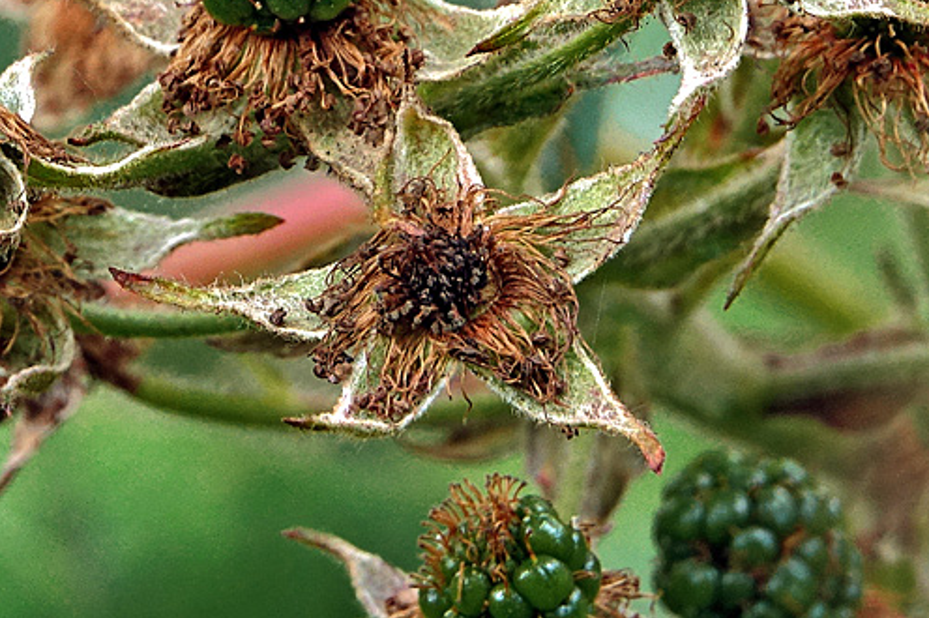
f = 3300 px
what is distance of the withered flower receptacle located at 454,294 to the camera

14.4 cm

